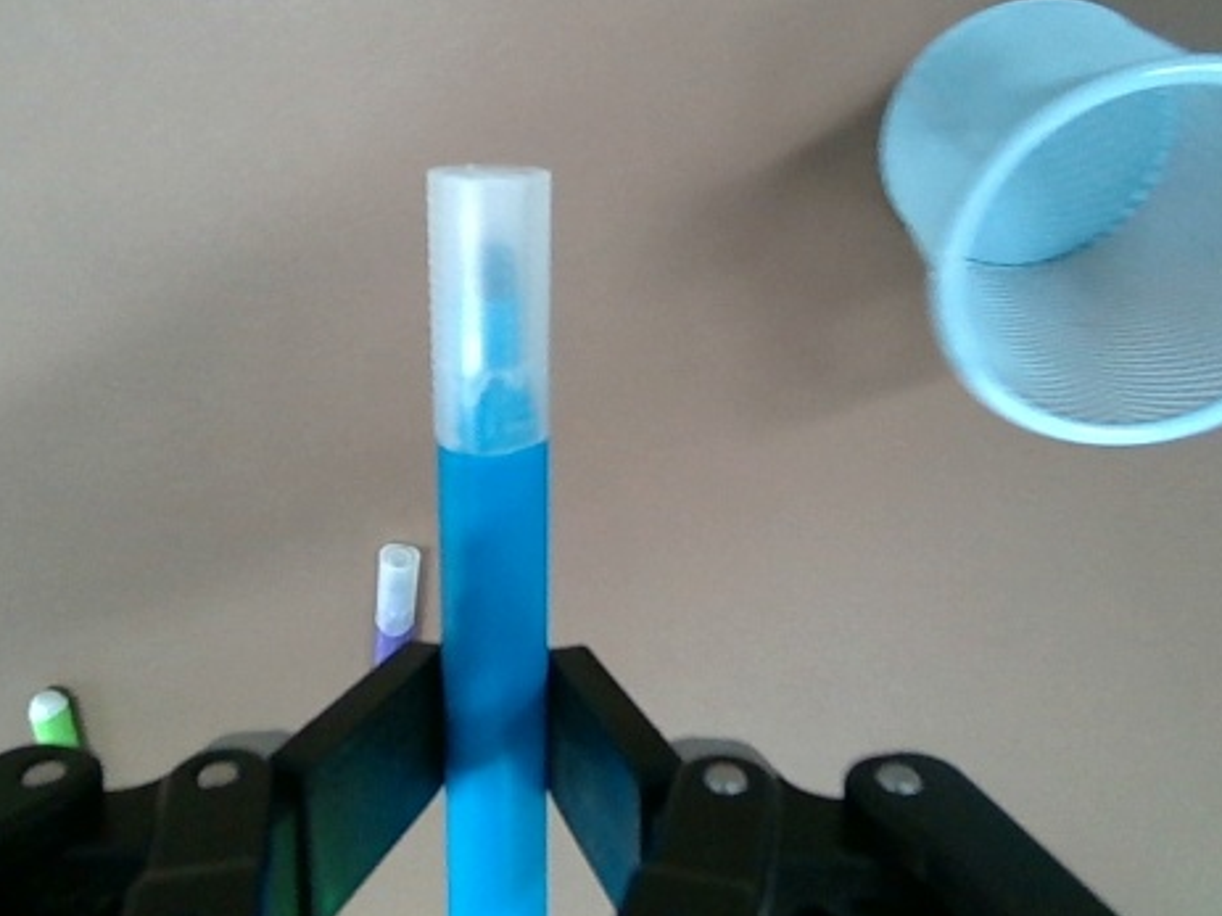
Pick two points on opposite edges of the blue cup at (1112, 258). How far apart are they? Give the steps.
Physical size: about 8.8 cm
Endpoints: (1053, 437), (1182, 51)
Apparent size = sqrt((1182 - 1053)^2 + (437 - 51)^2) = 407 px
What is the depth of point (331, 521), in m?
0.399
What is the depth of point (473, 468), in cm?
13.1
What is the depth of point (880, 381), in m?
0.344
